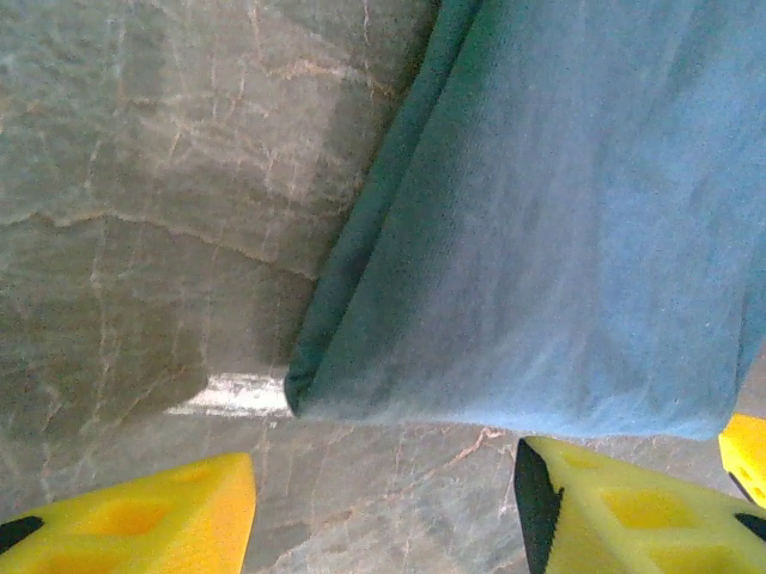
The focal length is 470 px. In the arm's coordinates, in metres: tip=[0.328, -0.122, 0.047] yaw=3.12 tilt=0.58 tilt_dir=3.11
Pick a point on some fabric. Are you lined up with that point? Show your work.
Fabric: pixel (546, 263)
Going straight down, the gripper lands at: (341, 413)
Offset right in the image ≈ 0.065 m
Offset up in the image ≈ 0.020 m
Image right, in the arm's axes = (cos(yaw), sin(yaw)) = (cos(3.12), sin(3.12)) = (-1.000, 0.022)
Image up, in the arm's axes = (-sin(yaw), cos(yaw)) = (-0.022, -1.000)
Move = offset right · image right + offset up · image up = 0.065 · (-1.000, 0.022) + 0.020 · (-0.022, -1.000) = (-0.065, -0.019) m
Target = tip + move = (0.328, -0.122) + (-0.065, -0.019) = (0.263, -0.141) m
Distance to move = √((-0.065)² + (-0.019)²) = 0.068 m
Lined up (within 0.02 m)? 0.068 ≥ 0.02, so no
